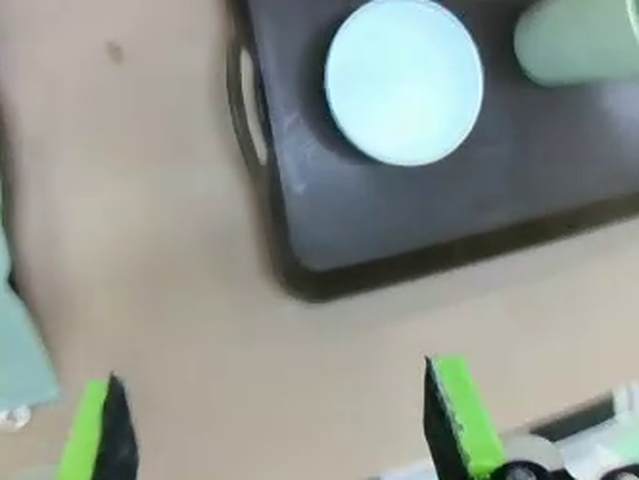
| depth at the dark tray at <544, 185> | 21.9 inches |
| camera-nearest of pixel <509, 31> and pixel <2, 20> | Pixel <2, 20> |
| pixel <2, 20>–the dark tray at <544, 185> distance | 17.3 inches |
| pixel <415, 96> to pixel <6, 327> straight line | 12.5 inches |
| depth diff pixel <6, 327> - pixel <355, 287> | -2.6 inches |
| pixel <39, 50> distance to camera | 17.6 inches |
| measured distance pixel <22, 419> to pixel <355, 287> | 10.4 inches |
